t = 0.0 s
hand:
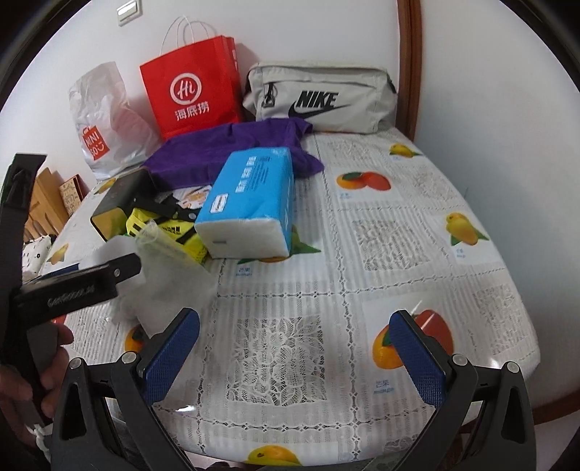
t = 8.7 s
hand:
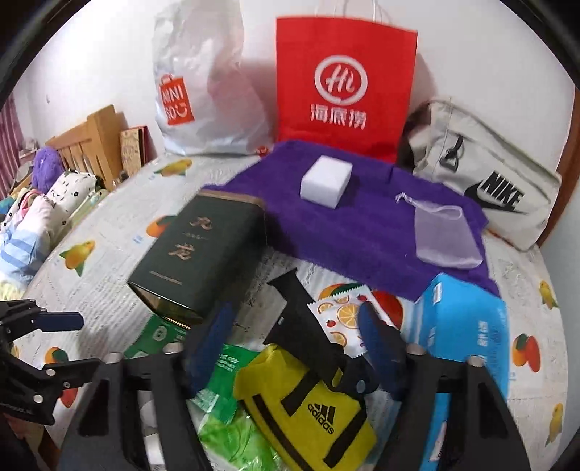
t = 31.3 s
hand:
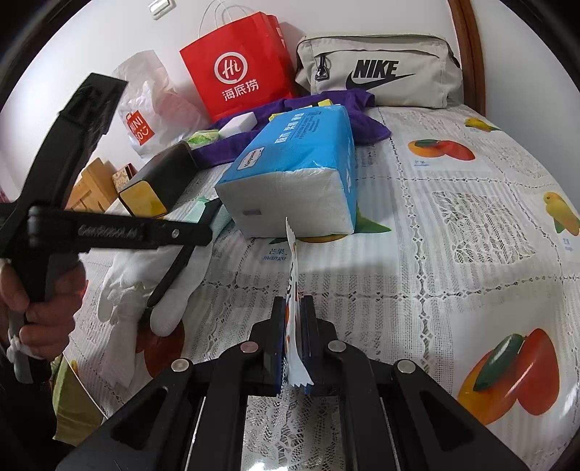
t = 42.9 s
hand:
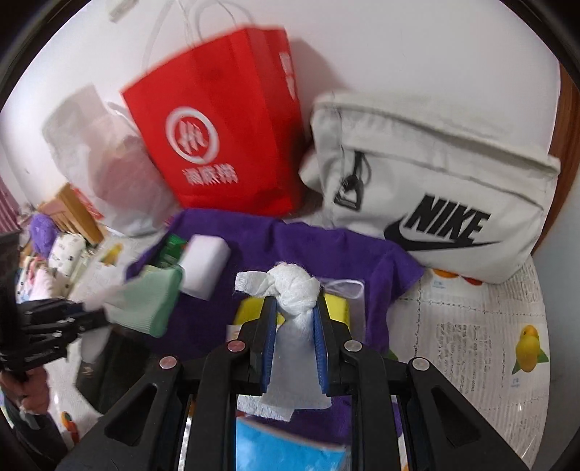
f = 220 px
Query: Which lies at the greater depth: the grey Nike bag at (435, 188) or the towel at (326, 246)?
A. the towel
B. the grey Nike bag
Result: A. the towel
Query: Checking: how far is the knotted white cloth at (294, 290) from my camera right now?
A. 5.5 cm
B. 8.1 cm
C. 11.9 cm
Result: C. 11.9 cm
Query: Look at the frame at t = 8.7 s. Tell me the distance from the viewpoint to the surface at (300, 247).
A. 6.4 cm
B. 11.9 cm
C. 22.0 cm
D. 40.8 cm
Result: C. 22.0 cm
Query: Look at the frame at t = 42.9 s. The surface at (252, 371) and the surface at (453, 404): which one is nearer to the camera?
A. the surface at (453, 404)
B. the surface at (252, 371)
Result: A. the surface at (453, 404)
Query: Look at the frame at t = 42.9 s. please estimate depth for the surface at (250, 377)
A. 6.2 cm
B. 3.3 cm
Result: A. 6.2 cm
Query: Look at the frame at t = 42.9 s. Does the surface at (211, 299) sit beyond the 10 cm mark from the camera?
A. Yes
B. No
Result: A. Yes
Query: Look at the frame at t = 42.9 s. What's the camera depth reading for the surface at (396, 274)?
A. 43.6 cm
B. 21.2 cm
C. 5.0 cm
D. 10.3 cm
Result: B. 21.2 cm
